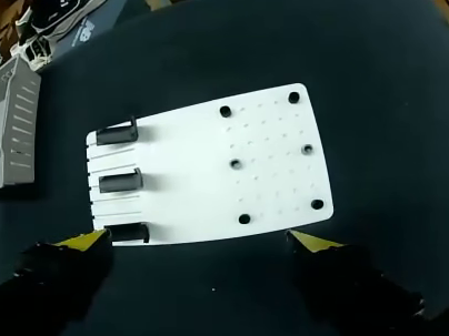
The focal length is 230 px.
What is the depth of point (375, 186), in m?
0.215
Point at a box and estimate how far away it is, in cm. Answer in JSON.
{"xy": [7, 129], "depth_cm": 29.0}
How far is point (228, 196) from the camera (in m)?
0.251
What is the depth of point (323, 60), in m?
0.255
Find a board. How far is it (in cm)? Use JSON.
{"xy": [273, 190], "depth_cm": 24.0}
